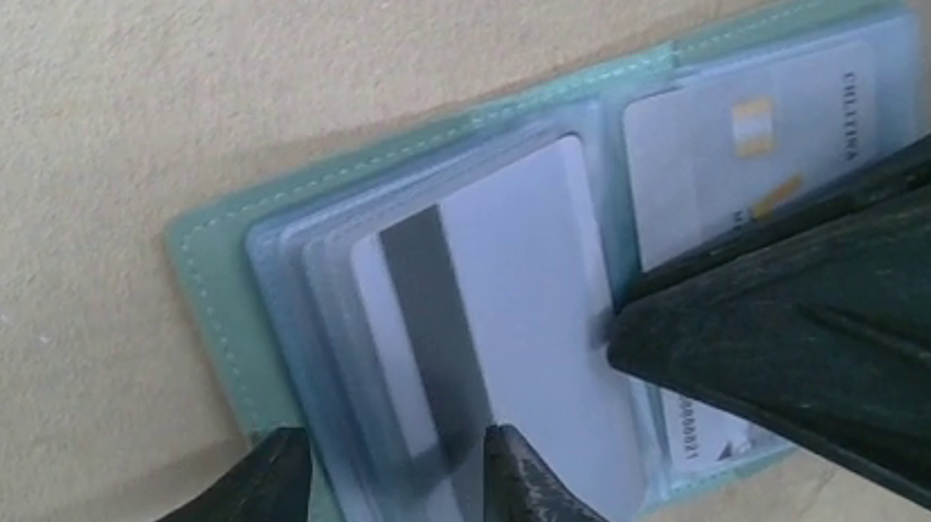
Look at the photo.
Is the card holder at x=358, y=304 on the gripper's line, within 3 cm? yes
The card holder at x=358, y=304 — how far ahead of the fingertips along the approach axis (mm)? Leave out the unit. 17
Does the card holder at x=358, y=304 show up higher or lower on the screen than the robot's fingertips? higher
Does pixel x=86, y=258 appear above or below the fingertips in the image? above
